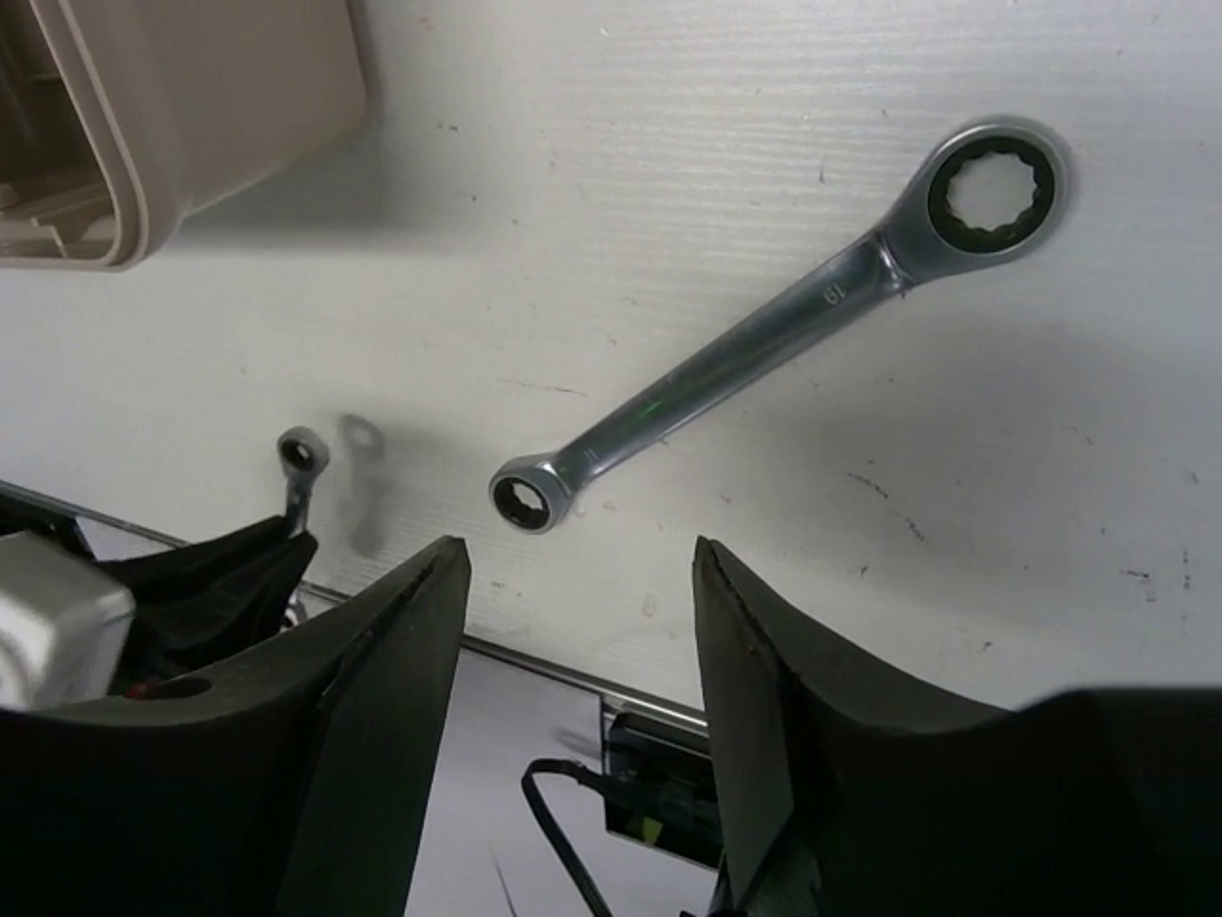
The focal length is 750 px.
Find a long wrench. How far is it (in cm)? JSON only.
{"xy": [764, 344], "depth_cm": 23.7}
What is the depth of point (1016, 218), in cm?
19.4
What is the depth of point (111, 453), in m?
0.441
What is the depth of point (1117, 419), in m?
0.210
